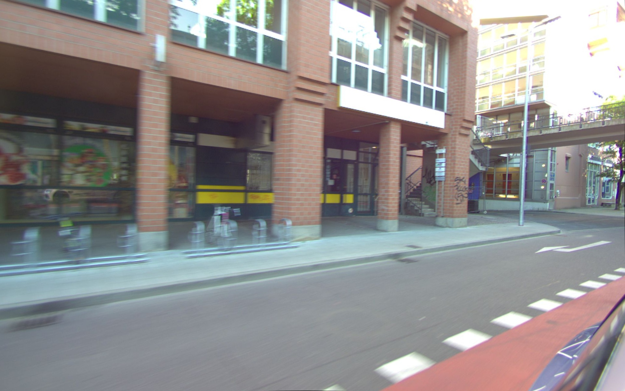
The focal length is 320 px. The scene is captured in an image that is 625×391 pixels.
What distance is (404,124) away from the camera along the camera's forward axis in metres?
11.7

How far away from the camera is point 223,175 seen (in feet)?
38.6

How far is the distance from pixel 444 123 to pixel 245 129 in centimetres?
746

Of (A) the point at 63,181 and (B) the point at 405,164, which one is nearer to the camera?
(A) the point at 63,181

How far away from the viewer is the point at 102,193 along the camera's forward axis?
12.1m

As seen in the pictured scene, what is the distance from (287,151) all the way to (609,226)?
16304mm

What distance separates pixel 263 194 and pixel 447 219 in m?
7.35

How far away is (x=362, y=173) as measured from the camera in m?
18.8

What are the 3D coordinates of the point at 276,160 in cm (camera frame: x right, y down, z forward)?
(-88, -84, 892)

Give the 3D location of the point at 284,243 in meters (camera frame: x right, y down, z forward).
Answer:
(-0.59, 1.26, 8.16)

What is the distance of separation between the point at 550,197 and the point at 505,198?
3667mm

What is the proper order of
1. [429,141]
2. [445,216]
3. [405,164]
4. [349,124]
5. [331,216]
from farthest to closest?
[405,164] → [429,141] → [331,216] → [445,216] → [349,124]

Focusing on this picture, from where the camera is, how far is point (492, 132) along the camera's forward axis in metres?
27.7

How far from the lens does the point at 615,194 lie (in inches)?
1483

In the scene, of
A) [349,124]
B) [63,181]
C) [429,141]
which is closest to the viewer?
[63,181]

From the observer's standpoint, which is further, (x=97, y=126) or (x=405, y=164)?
(x=405, y=164)

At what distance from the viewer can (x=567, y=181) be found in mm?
29720

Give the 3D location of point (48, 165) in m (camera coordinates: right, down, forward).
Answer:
(-8.98, -0.88, 11.15)

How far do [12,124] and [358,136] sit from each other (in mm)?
11878

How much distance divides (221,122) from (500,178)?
2933 centimetres

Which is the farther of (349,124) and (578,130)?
(578,130)

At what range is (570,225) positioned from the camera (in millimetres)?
15153

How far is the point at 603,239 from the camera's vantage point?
10968mm
